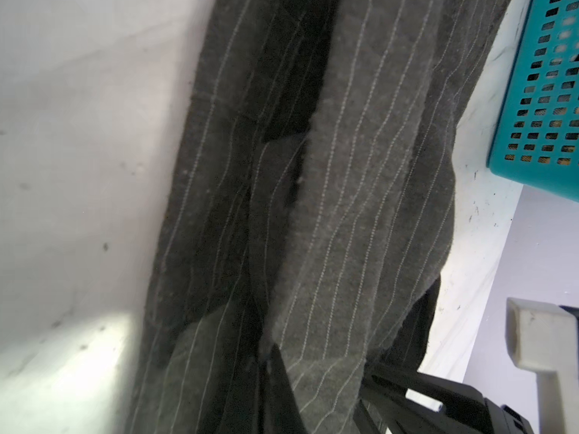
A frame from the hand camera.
The gripper's vertical error to the teal basket @ 562,148, expressed in its own frame, is 31mm up.
To center on the teal basket @ 562,148, the arm must translate right.
Along the gripper's pointing direction, the teal basket @ 562,148 lies ahead of the fingertips by 177mm.
